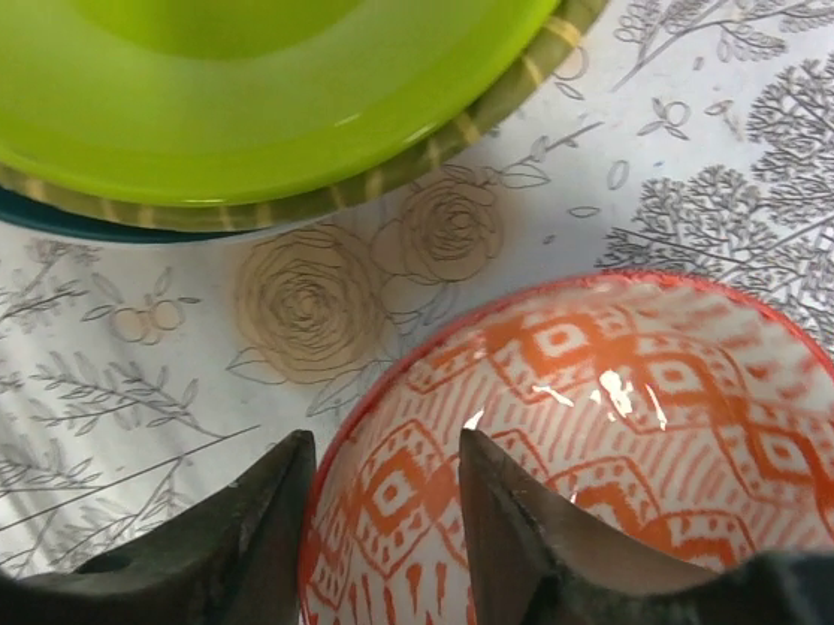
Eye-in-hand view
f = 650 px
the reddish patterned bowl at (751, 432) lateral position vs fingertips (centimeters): 7.2 right
